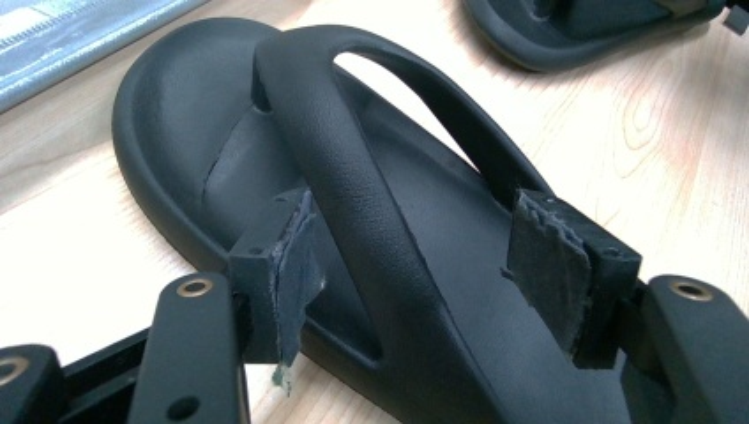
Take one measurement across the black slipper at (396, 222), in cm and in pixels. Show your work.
Actual span ≈ 11.3 cm
Opposite edges: (303, 339), (484, 113)
Apparent span = sqrt((484 - 303)^2 + (339 - 113)^2) = 290 px
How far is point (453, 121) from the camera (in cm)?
16.4
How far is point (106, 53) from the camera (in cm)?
18.3
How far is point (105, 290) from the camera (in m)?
0.14
